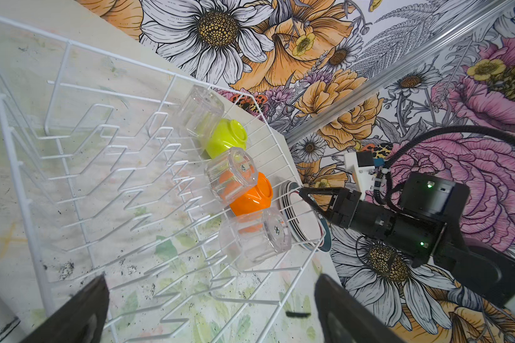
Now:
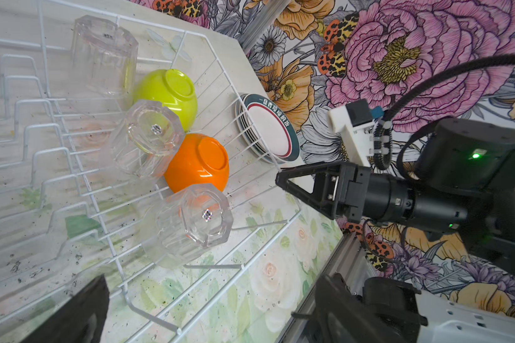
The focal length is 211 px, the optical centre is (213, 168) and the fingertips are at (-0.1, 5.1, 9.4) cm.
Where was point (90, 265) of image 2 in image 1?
[164, 281]
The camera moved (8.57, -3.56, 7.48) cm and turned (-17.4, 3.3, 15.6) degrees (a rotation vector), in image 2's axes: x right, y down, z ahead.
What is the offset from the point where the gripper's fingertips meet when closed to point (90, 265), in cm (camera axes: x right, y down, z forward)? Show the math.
Same point in image 1: (164, 281)
Lens distortion: small
With the camera's turn undone = (164, 281) rotated by (17.4, -3.3, -15.6) degrees = (178, 219)
Shift in x = 178 - 90 = 88 px
Pixels from centre = 178 - 213 = -35 px
Depth = (focal length × move right - pixels from centre × move ahead) / shift = (211 × 8.57 - (-35) × 7.48) / 88 = (1808.27 - (-261.8)) / 88 = 2070.07 / 88 = 23.5 cm
Right of the camera ≈ -13.6 cm
Down from the camera ≈ 10.1 cm
Offset = (right, down, depth) - fingertips = (-13.6, 10.1, 23.5) - (-0.1, 5.1, 9.4) = (-13.5, 5.0, 14.1) cm
Between the fingers? no
